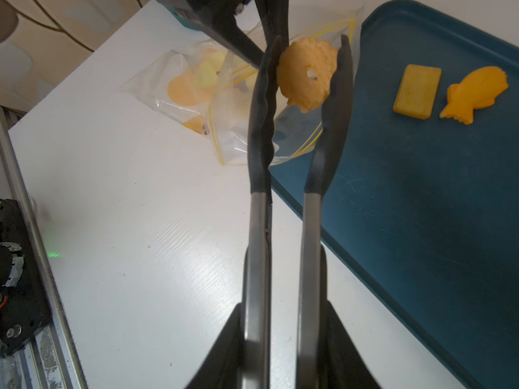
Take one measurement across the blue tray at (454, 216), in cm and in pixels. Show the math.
Physical size ≈ 32.7 cm
Opposite edges: (453, 18), (453, 372)
Apparent size = 372 - 18 = 354 px
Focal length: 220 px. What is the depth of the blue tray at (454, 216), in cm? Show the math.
Distance = focal length · physical size / apparent size = 220 · 32.7 / 354 = 20.3 cm
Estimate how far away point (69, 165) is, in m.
0.33
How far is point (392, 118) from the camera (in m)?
0.24
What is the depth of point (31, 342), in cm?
27.3
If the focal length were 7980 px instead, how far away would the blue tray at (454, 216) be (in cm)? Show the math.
Distance = focal length · physical size / apparent size = 7980 · 32.7 / 354 = 737.1 cm
